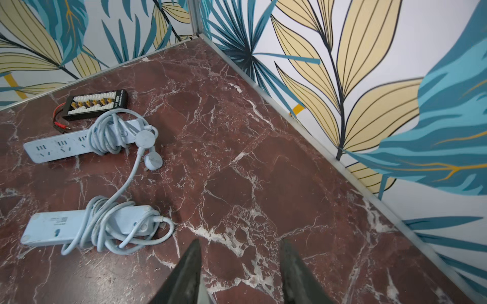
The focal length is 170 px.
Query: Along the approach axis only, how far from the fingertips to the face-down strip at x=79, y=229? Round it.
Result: That'd be 0.12 m.
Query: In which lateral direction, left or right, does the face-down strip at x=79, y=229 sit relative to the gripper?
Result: Left, judging by the image.
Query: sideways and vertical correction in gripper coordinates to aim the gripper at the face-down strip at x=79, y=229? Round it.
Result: It's 0.25 m to the left and 0.13 m down.
